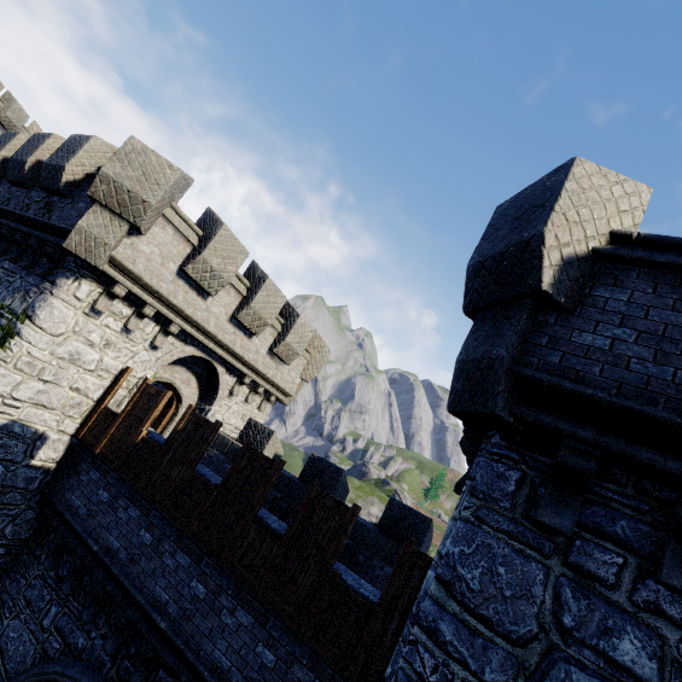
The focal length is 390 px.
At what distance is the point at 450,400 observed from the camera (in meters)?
4.75

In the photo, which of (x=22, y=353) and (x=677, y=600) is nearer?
(x=677, y=600)

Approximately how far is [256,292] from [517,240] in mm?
10026

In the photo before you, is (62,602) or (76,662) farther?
(62,602)

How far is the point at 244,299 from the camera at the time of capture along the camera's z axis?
13.3 meters

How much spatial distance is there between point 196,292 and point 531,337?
398 inches

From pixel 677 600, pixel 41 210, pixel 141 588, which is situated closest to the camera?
pixel 677 600

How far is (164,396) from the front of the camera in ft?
32.6

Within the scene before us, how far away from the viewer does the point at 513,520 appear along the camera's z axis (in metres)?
3.89

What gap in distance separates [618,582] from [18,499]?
1268 cm

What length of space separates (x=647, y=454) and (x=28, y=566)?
13.4 m

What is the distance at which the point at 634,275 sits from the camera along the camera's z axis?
13.6ft

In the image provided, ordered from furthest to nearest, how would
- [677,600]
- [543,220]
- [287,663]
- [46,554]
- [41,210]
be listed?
[41,210], [46,554], [287,663], [543,220], [677,600]

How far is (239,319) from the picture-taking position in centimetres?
1318

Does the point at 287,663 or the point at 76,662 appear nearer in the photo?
the point at 287,663

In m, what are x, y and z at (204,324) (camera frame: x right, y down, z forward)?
(-4.33, -0.52, 12.37)

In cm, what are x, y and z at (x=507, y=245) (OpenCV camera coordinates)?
(203, -116, 471)

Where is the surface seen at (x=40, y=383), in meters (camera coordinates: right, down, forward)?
(-7.36, 1.05, 9.56)

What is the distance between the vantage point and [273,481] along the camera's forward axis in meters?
7.80

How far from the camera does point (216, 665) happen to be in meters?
6.77

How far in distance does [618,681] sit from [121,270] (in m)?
11.4

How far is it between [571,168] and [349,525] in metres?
6.32

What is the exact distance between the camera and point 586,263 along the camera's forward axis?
4.33 m
